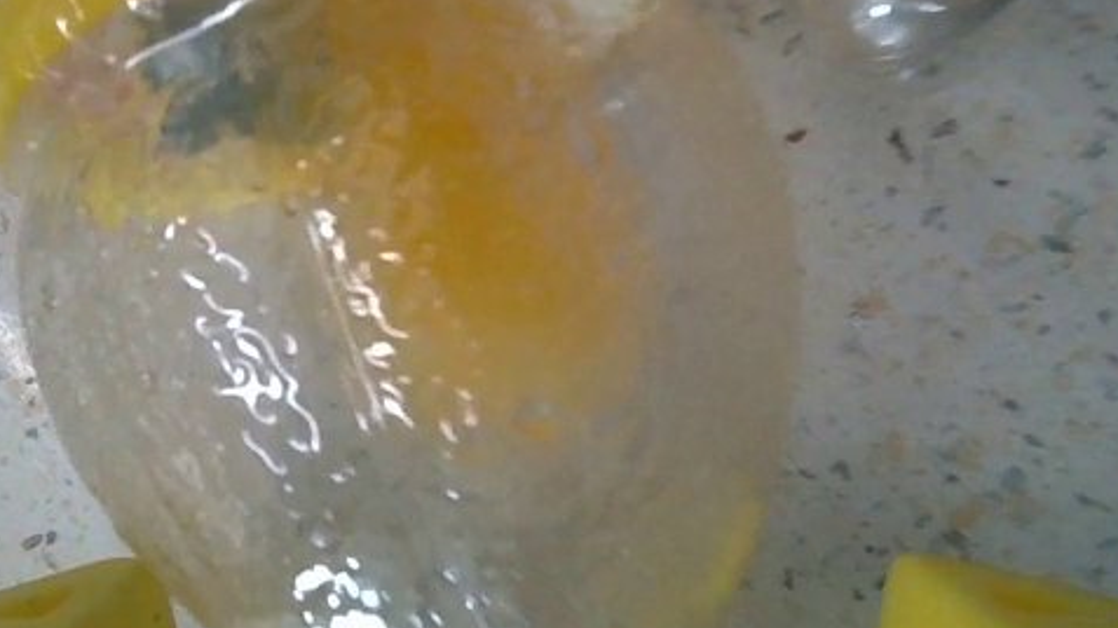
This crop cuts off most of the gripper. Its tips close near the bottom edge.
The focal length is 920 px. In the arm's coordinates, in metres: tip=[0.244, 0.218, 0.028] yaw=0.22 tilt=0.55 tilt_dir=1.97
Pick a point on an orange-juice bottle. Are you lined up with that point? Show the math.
Orange-juice bottle: at (413, 394)
Where the gripper would land: (523, 603)
Error right in the picture ≈ -0.002 m
Error up in the picture ≈ 0.023 m
Picture right, in the arm's axes = (cos(yaw), sin(yaw)) = (cos(0.22), sin(0.22)) = (0.976, 0.218)
Picture up, in the arm's axes = (-sin(yaw), cos(yaw)) = (-0.218, 0.976)
Move = error right × picture right + error up × picture up = -0.002 × (0.976, 0.218) + 0.023 × (-0.218, 0.976) = (-0.007, 0.022) m
Goal = tip + move = (0.244, 0.218) + (-0.007, 0.022) = (0.237, 0.240) m
Distance to move = √((-0.007)² + 0.022²) = 0.023 m
Lined up (within 0.02 m)? 0.023 ≥ 0.02, so no
